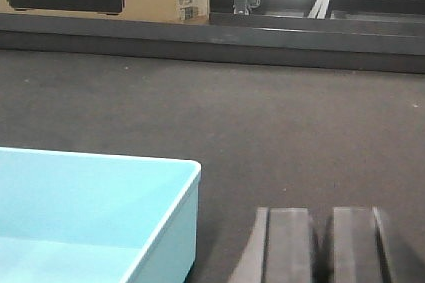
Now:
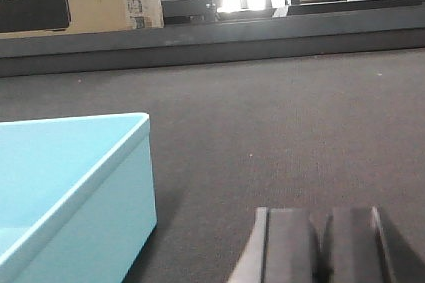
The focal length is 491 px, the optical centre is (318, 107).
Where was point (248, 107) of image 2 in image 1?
[285, 128]
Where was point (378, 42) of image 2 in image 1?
[417, 65]
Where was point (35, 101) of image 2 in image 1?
[85, 86]
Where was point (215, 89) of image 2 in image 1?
[254, 99]
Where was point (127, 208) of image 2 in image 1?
[174, 258]
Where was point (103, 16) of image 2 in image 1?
[155, 6]
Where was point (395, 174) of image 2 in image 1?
[419, 237]
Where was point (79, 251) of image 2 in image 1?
out of view
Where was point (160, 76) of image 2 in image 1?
[203, 73]
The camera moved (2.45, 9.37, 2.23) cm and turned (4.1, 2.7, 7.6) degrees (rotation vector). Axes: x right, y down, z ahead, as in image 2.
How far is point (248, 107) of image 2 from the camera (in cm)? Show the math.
Same point in image 1: (285, 128)
Lens distortion: small
Corrected for the turn = (285, 128) rotated by (-4.1, -2.7, -7.6) degrees = (267, 169)
Parallax in y = 169 - 107 = 62 px
Pixels from centre = 169 - 107 = 62 px
Depth = (focal length * move down - pixels from centre * move ahead) / parallax = (491 * 9.37 - 62 * 2.23) / 62 = (4600.67 - 138.26) / 62 = 4462.41 / 62 = 72.0 cm
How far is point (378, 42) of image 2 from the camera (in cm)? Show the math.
Same point in image 1: (417, 65)
Lens distortion: small
Corrected for the turn = (417, 65) rotated by (-4.1, -2.7, -7.6) degrees = (389, 89)
Parallax in y = 89 - 42 = 47 px
Pixels from centre = 89 - 107 = -18 px
Depth = (focal length * move down - pixels from centre * move ahead) / parallax = (491 * 9.37 - (-18) * 2.23) / 47 = (4600.67 - (-40.14)) / 47 = 4640.81 / 47 = 98.7 cm
